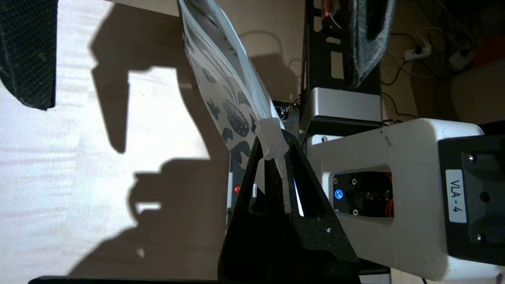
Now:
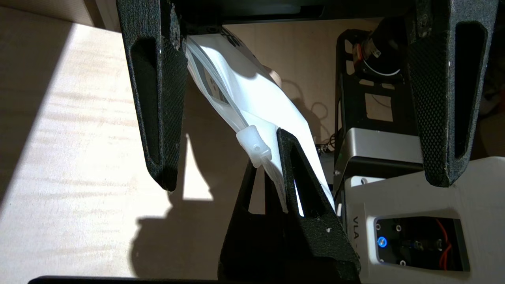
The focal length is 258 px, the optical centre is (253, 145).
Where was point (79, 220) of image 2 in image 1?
[28, 185]
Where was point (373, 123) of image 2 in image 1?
[337, 82]
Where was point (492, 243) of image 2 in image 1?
[411, 194]
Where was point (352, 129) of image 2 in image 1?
[315, 89]
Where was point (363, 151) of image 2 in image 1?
[324, 110]
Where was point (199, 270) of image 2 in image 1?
[151, 226]
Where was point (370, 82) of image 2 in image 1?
[337, 40]
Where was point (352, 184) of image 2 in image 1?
[313, 142]
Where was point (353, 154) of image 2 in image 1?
[315, 113]
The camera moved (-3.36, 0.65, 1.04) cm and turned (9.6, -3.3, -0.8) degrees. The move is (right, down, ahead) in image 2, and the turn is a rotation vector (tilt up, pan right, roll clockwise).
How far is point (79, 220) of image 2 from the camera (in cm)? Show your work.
Same point in image 1: (28, 185)
Lens distortion: small
With the camera's turn undone = (28, 185) rotated by (-9.6, 3.3, 0.8) degrees = (44, 225)
Shift in x = 44 - 79 = -35 px
Pixels from centre = 44 - 253 = -209 px
Depth = (focal length · move right - pixels from centre · move ahead) / shift = (258 · (-3.36) - (-209) · 1.04) / (-35) = (-866.88 - (-217.36)) / (-35) = -649.52 / (-35) = 18.6 cm
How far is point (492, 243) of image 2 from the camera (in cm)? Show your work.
Same point in image 1: (411, 194)
Lens distortion: small
With the camera's turn undone = (411, 194) rotated by (-9.6, 3.3, 0.8) degrees = (440, 246)
Shift in x = 440 - 492 = -52 px
Pixels from centre = 440 - 253 = 187 px
Depth = (focal length · move right - pixels from centre · move ahead) / shift = (258 · (-3.36) - 187 · 1.04) / (-52) = (-866.88 - 194.48) / (-52) = -1061.36 / (-52) = 20.4 cm
